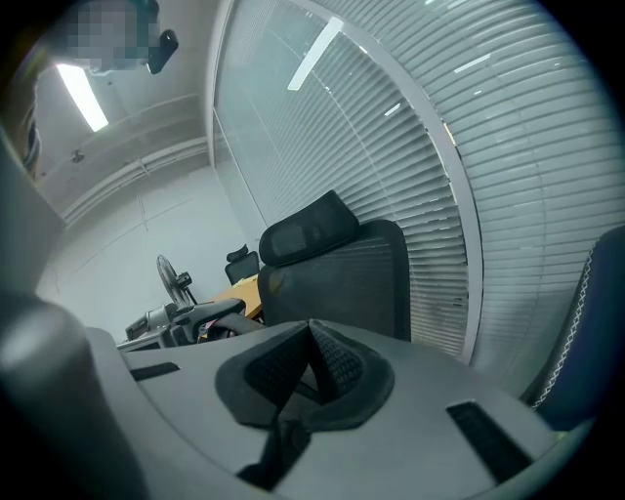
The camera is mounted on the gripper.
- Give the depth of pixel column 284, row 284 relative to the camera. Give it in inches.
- about 20.1 in
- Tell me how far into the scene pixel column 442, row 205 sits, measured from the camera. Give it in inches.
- about 10.0 in
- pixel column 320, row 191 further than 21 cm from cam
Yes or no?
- yes
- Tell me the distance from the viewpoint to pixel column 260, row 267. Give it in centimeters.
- about 173.7 cm
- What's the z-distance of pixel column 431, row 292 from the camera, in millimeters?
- about 357 mm
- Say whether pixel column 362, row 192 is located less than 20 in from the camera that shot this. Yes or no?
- yes
